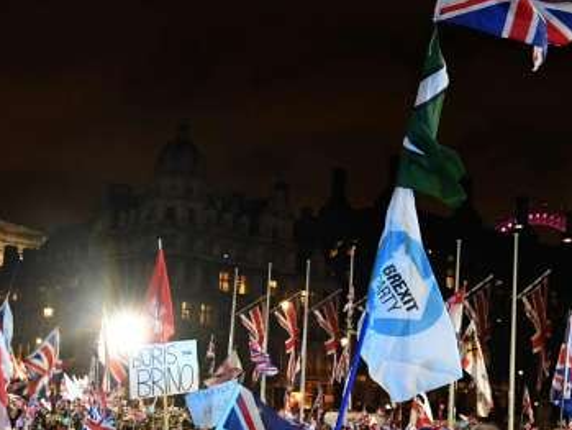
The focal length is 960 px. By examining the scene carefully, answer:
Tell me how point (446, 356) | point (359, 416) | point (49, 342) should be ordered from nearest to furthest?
point (446, 356)
point (49, 342)
point (359, 416)

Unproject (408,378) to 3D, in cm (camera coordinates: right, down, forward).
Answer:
(103, 137, 792)

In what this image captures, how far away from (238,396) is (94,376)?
3294 centimetres

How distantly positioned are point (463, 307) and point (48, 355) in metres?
11.8

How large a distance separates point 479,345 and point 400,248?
22.1 m

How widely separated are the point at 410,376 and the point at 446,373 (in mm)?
310

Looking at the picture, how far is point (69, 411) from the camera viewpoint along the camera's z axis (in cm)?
3334

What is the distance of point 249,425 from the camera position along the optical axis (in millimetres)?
6083

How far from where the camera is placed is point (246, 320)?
33.2 metres

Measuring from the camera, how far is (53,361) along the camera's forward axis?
86.1 feet

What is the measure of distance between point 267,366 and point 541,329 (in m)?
9.25

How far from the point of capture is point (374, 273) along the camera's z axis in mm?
7960

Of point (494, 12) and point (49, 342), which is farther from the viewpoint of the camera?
point (49, 342)

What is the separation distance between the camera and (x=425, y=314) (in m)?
8.00

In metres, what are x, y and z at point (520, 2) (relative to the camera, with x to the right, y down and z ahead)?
(2.19, -1.98, 8.97)

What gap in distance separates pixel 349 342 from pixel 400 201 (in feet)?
128

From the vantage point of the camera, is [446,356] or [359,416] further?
[359,416]

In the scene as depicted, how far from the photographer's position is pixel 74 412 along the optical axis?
102ft

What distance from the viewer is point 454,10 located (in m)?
8.80

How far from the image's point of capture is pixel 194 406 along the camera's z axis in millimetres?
22085

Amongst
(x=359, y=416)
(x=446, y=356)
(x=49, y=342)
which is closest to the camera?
(x=446, y=356)

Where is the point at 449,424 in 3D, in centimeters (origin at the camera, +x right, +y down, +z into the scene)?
(447, 570, 2558)
